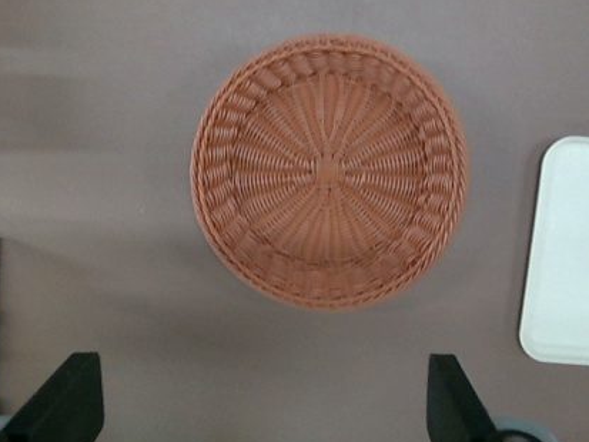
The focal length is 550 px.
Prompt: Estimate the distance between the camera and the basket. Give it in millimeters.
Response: Estimated at 629 millimetres.

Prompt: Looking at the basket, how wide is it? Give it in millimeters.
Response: Maybe 293 millimetres.

